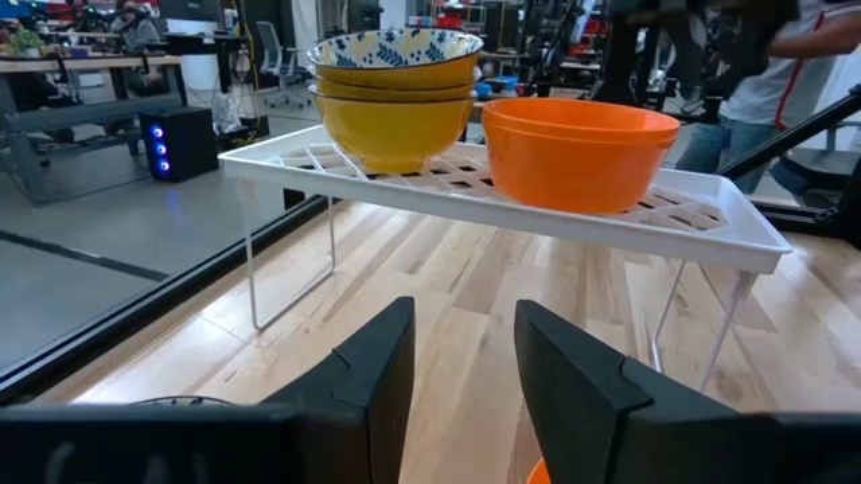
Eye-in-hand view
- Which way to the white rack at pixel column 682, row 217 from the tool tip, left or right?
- right
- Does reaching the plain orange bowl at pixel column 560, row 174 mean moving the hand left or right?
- right
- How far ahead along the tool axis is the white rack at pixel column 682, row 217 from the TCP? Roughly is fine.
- ~0.16 m
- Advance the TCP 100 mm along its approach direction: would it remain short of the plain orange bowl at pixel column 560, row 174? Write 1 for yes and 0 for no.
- 1
